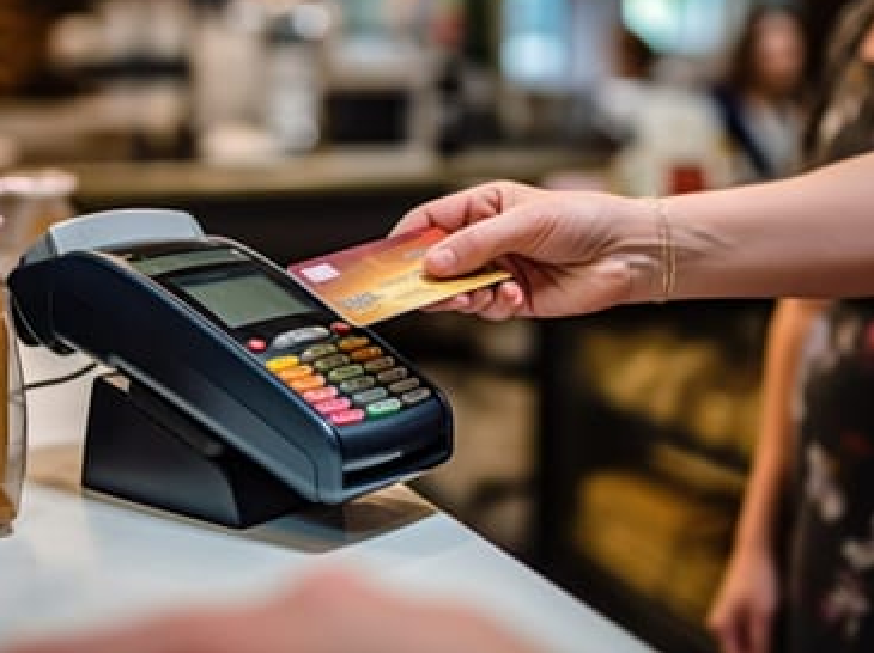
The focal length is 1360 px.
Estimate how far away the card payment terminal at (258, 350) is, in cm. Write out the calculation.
Edges: (54, 224), (426, 473)
Actual size ≈ 27.6 cm
Size in pixels = √((426 − 54)² + (473 − 224)²) = 448 px
Distance = focal length × actual size / size in pixels = 1360 × 27.6 / 448 = 83.8 cm
